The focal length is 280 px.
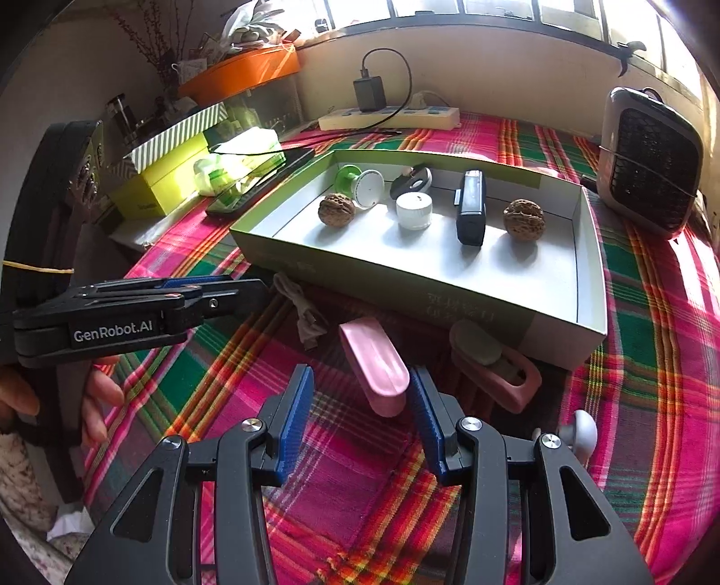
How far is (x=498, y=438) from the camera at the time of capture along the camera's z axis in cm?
6.7

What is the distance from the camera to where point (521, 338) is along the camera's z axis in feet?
0.364

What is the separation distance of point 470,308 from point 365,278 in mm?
55

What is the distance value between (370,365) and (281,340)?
2.68 inches

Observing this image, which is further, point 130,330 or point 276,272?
point 276,272

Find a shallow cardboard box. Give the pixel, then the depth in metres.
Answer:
(473, 306), 0.114 metres

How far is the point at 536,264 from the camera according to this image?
15.3 cm

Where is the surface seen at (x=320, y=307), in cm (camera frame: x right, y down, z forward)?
(-2.3, 0.4, 16.9)

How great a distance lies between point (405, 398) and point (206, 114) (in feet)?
1.685

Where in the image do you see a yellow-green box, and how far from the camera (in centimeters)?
(162, 185), 33.9 centimeters

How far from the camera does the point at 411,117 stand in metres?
0.356

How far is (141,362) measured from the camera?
17.1 centimetres

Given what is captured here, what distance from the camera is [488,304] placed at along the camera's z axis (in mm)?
108

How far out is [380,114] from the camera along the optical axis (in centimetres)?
38.5

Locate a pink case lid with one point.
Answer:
(374, 371)

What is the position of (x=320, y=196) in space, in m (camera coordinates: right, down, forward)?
(-0.036, -0.102, 0.256)

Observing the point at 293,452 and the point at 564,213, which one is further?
the point at 564,213

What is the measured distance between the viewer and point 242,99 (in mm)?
396

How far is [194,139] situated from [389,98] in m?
0.386

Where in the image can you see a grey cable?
(304,311)

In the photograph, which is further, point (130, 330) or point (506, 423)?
point (506, 423)
